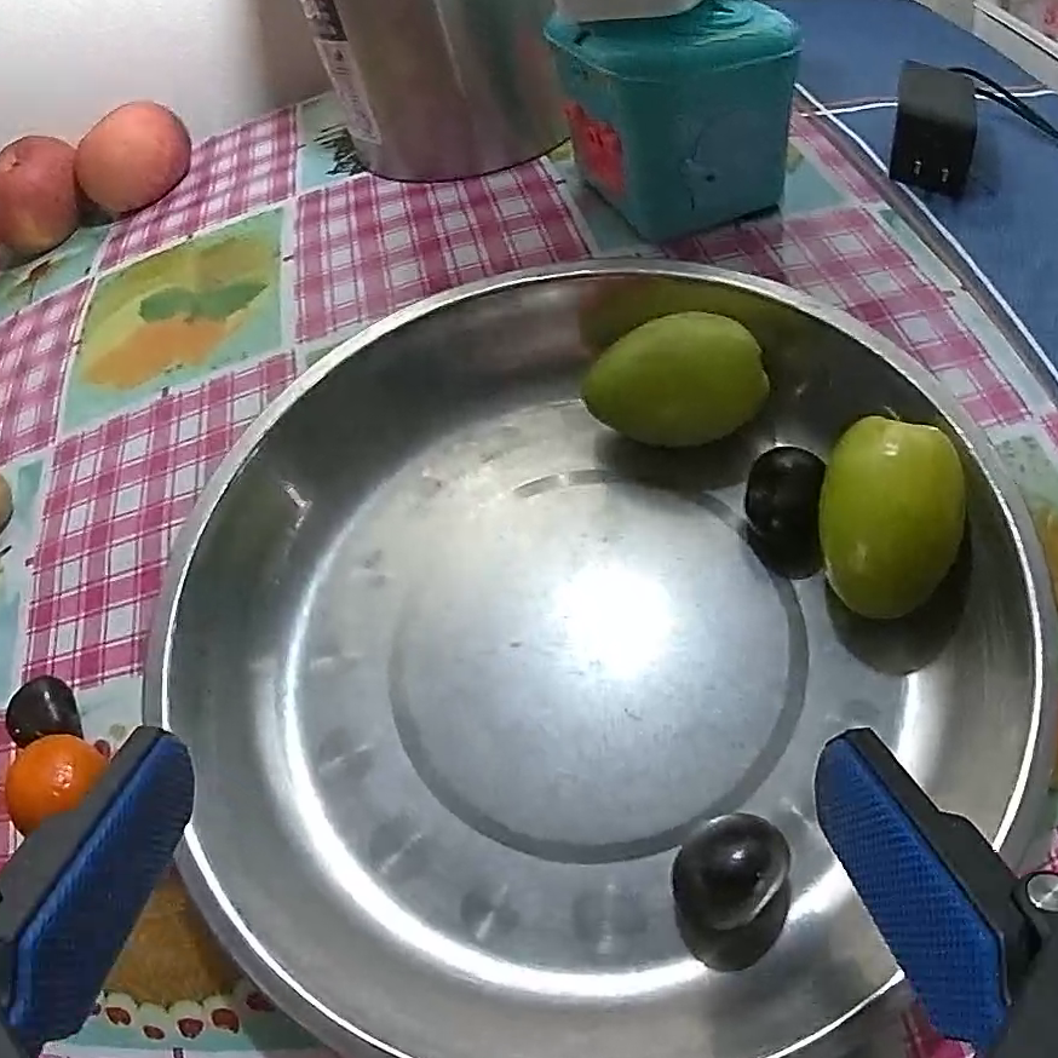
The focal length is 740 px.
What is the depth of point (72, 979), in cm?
6.2
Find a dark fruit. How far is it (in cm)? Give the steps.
Location: (781, 490)
Endpoints: (776, 541), (790, 446)
Size in the image = sqrt((790 - 776)**2 + (541 - 446)**2) = 96 px
Actual size ~ 2.6 cm
Distance = focal length * actual size / size in the image = 740 * 2.6 / 96 = 20.0 cm
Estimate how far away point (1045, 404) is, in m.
0.204
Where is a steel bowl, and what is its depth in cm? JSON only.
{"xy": [465, 654], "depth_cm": 20.3}
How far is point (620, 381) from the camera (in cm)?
20.6
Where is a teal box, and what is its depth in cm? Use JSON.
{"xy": [680, 108], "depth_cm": 21.9}
